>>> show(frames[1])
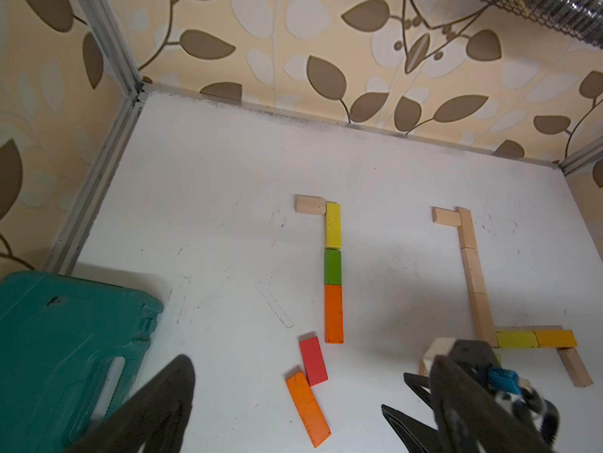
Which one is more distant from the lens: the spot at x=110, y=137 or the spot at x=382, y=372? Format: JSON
{"answer": "spot at x=110, y=137"}
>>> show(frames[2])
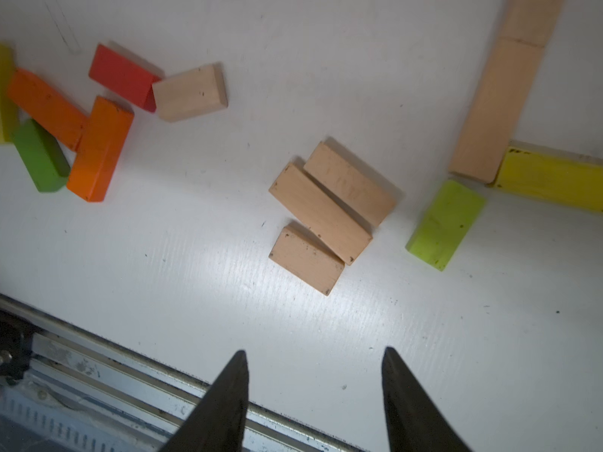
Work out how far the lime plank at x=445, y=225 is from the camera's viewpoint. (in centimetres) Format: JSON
{"answer_cm": 19.1}
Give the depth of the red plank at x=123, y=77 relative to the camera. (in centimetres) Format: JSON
{"answer_cm": 22.6}
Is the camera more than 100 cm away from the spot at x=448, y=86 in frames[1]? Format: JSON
{"answer": false}
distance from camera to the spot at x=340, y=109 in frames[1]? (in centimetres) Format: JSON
{"answer_cm": 60.4}
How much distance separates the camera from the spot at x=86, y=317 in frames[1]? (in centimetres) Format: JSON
{"answer_cm": 33.2}
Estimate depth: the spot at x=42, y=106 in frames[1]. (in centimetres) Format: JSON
{"answer_cm": 40.5}
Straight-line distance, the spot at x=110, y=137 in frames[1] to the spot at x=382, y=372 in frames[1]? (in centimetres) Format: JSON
{"answer_cm": 68.2}
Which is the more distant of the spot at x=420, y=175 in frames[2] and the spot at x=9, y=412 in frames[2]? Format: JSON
{"answer": "spot at x=9, y=412 in frames[2]"}
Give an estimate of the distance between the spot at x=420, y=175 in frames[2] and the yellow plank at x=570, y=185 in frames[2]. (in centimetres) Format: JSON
{"answer_cm": 9.9}
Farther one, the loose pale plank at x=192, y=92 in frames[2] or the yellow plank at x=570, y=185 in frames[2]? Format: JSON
{"answer": "loose pale plank"}
